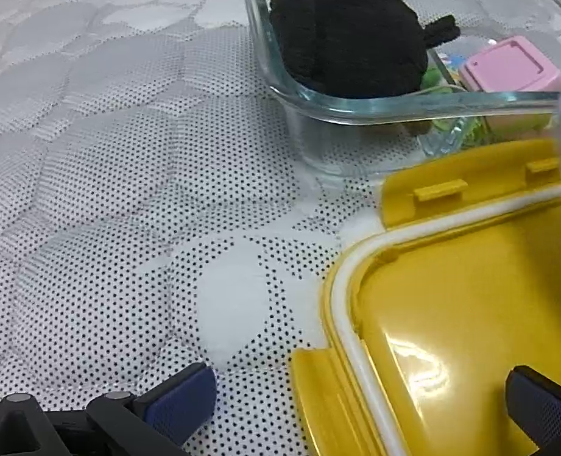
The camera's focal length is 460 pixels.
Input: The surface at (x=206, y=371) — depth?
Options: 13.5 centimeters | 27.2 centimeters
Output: 13.5 centimeters
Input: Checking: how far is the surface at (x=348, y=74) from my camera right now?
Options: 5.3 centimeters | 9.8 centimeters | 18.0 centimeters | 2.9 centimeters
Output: 18.0 centimeters
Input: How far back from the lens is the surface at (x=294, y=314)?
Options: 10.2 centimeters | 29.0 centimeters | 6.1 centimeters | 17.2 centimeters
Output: 17.2 centimeters
